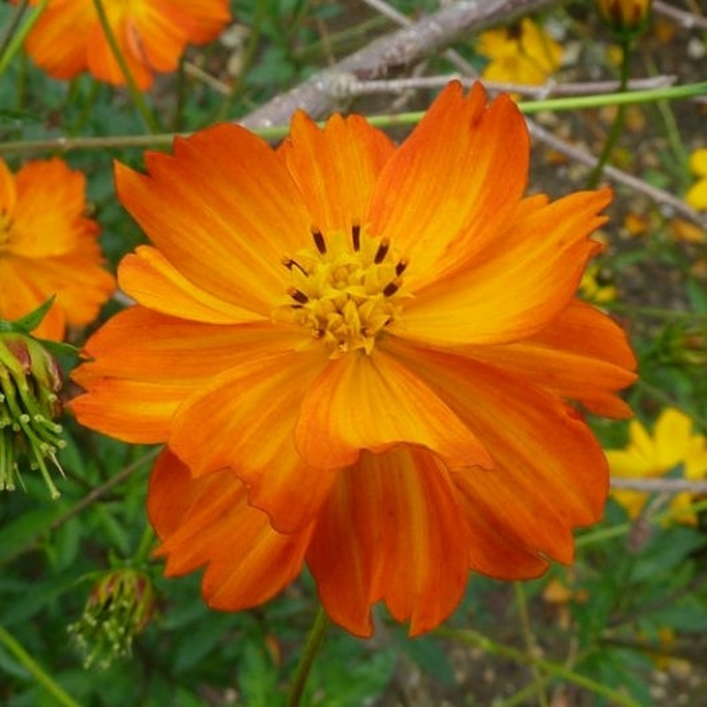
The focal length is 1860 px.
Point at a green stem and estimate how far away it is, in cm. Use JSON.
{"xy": [616, 121], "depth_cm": 30.8}
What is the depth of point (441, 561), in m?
0.232
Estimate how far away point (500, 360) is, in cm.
24.2
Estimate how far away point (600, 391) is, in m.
0.237
